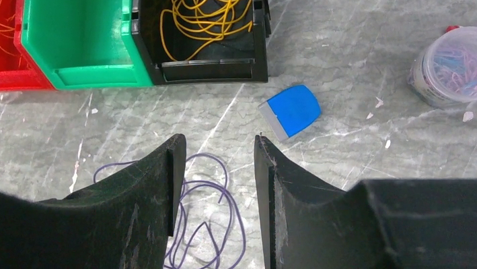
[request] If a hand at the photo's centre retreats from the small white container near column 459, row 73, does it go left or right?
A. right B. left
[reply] B.
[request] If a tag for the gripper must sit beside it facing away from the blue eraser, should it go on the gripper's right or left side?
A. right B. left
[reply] B.
